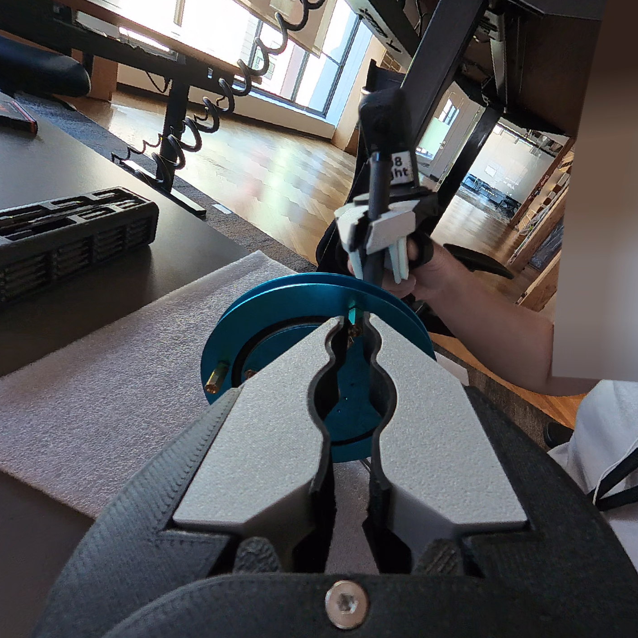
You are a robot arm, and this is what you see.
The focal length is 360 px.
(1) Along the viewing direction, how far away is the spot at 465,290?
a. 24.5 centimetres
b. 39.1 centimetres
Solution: b
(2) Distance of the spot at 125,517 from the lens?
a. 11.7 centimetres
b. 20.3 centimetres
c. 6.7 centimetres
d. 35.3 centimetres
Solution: c
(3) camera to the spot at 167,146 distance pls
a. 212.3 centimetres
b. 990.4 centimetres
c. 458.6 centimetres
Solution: a
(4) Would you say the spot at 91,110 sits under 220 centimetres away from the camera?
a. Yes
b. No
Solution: b
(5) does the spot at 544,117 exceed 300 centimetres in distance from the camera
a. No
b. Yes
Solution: a
